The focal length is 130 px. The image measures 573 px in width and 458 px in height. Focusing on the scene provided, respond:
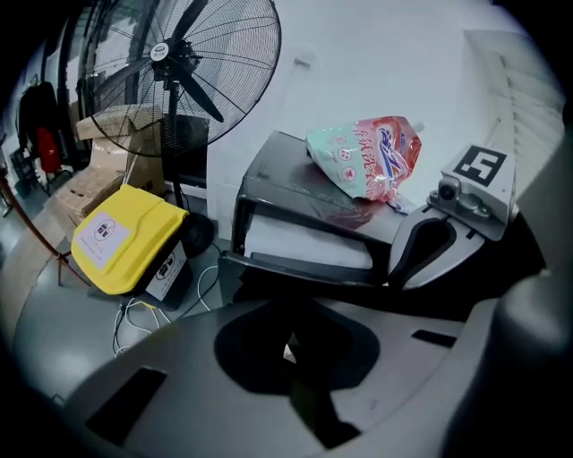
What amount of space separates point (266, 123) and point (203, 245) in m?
0.898

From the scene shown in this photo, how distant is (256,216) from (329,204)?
9.7 cm

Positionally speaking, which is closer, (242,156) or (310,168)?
(310,168)

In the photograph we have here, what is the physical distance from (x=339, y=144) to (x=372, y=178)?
0.080 meters

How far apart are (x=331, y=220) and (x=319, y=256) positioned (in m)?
0.045

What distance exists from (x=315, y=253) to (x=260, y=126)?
0.789 m

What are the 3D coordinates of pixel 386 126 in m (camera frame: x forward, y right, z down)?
(0.193, 0.189, -0.200)

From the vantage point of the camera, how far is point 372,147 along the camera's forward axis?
19.0cm

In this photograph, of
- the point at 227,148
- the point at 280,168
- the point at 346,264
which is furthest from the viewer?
the point at 227,148

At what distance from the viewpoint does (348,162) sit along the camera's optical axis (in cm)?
19.6

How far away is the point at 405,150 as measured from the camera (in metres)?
0.229

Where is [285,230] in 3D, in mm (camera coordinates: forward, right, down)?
(156, -5, 2)

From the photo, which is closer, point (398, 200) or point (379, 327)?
point (379, 327)

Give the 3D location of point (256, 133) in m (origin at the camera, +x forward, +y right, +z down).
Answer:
(0.660, -0.189, -0.537)

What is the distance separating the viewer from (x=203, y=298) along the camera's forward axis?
68.7 centimetres

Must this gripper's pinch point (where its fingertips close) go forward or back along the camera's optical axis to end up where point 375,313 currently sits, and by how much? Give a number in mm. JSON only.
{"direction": "back", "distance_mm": 55}

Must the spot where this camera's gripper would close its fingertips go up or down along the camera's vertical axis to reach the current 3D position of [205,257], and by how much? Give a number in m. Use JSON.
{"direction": "down", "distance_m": 0.153}

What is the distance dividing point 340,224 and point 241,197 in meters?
0.113

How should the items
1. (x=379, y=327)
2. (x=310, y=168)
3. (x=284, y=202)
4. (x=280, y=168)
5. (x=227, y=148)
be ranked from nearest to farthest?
(x=379, y=327), (x=284, y=202), (x=280, y=168), (x=310, y=168), (x=227, y=148)

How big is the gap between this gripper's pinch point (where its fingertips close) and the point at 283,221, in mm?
81

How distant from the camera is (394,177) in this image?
221mm

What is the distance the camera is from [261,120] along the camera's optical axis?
611mm

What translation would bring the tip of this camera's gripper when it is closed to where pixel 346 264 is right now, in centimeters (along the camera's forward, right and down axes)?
(5.6, 6.7, -0.6)

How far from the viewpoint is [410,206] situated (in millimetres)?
327

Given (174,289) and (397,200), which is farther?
(174,289)

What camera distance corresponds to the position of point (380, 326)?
0.043m

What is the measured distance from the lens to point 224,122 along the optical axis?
0.428 m
